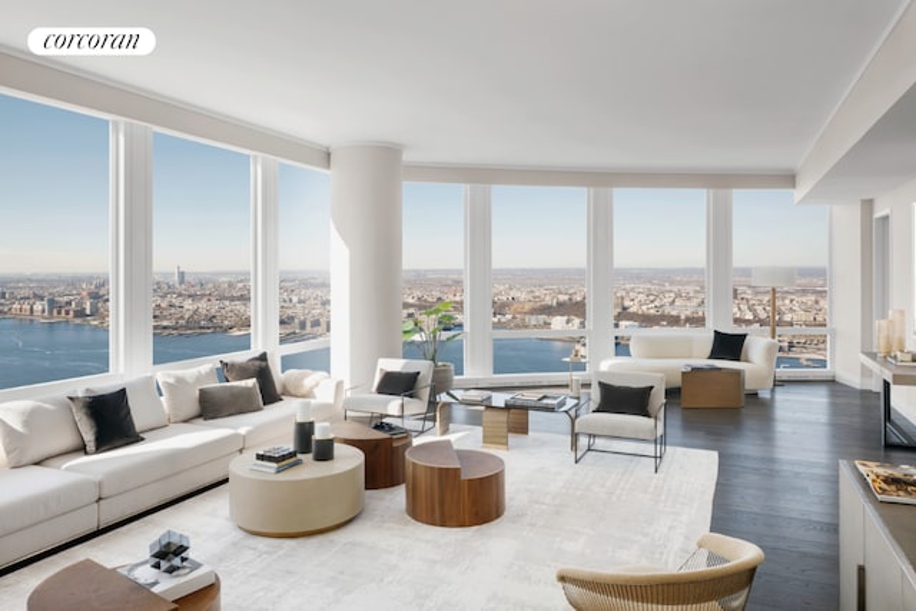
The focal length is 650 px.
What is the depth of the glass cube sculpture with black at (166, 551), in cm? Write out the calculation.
Edges: (169, 529), (169, 573)
Real size: about 19.7 cm
Size in the image = 573 - 529 = 44 px
Depth = focal length * real size / size in the image = 650 * 19.7 / 44 = 291.0 cm
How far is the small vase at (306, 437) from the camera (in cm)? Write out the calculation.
Edges: (306, 421), (304, 454)
Real size: about 24.3 cm
Size in the image = sqrt((306 - 304)^2 + (454 - 421)^2) = 33 px
Depth = focal length * real size / size in the image = 650 * 24.3 / 33 = 478.6 cm
